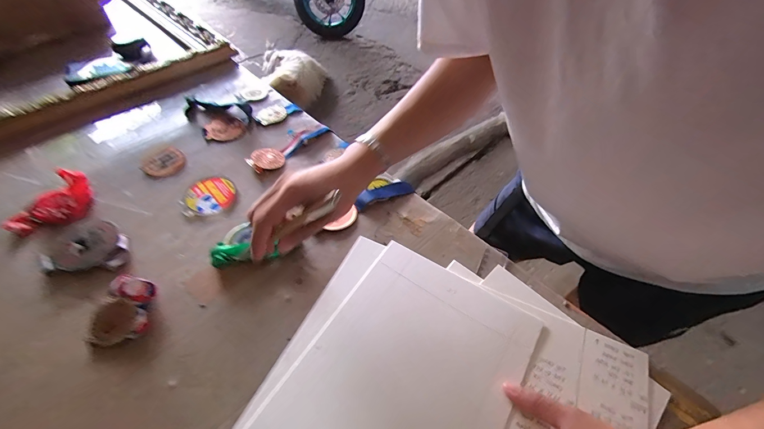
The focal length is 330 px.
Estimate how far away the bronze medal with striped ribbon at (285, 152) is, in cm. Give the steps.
Edges: (250, 166), (331, 130)
True size: about 15.0 cm
Apparent size = sqrt((331 - 250)^2 + (166 - 130)^2) = 89 px
Distance from the camera = focal length * true size / apparent size = 330 * 15.0 / 89 = 55.6 cm
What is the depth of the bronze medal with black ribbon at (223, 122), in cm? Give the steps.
Edges: (184, 114), (253, 118)
True size: about 12.6 cm
Apparent size = sqrt((253 - 184)^2 + (118 - 114)^2) = 69 px
Distance from the camera = focal length * true size / apparent size = 330 * 12.6 / 69 = 60.3 cm
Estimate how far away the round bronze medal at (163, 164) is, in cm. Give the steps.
Edges: (144, 173), (183, 153)
True size: about 7.2 cm
Apparent size = sqrt((183 - 144)^2 + (173 - 153)^2) = 44 px
Distance from the camera = focal length * true size / apparent size = 330 * 7.2 / 44 = 54.0 cm
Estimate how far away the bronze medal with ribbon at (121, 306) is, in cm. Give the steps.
Edges: (127, 274), (106, 346)
True size: about 8.4 cm
Apparent size = sqrt((127 - 106)^2 + (346 - 274)^2) = 75 px
Distance from the camera = focal length * true size / apparent size = 330 * 8.4 / 75 = 37.0 cm
